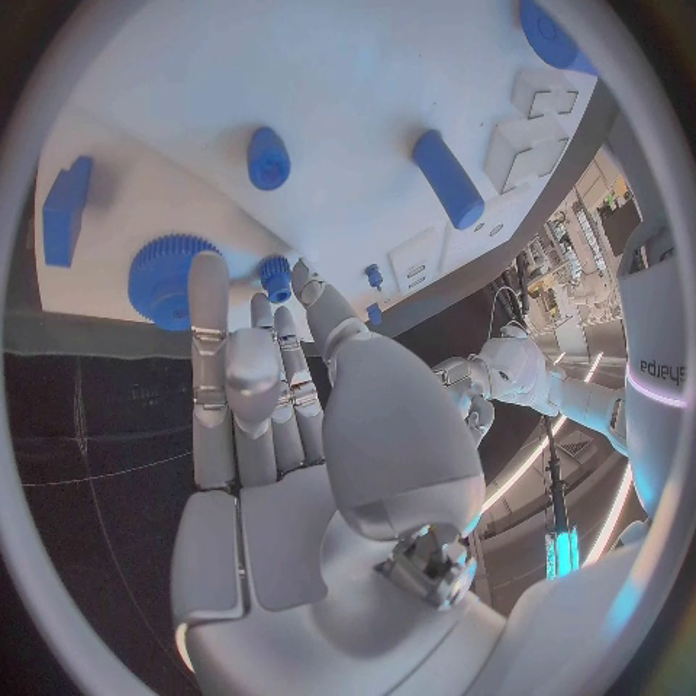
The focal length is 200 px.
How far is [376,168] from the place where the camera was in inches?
2.95

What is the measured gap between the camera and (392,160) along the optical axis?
7.2 cm

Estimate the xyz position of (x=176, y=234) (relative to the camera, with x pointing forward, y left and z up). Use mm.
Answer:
(68, 80, 44)

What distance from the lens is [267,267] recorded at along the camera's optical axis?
0.117m

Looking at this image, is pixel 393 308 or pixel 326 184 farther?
pixel 393 308

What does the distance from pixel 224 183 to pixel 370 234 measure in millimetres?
106

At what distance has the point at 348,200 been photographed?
0.090m

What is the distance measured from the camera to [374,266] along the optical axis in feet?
0.605

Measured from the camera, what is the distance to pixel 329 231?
10.8 cm

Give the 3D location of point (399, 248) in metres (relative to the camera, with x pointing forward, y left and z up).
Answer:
(0.169, -0.054, 0.074)

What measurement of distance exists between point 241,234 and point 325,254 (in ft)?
0.193

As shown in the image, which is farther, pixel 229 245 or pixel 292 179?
pixel 229 245

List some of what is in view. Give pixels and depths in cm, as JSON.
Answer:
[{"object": "blue gear", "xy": [171, 280], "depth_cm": 7.4}]

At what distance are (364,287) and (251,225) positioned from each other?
6.06 inches

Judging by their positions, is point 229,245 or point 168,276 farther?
point 229,245

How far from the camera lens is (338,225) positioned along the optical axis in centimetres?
10.6

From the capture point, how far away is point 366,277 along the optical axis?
20.2 centimetres

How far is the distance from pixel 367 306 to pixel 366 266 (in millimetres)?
110
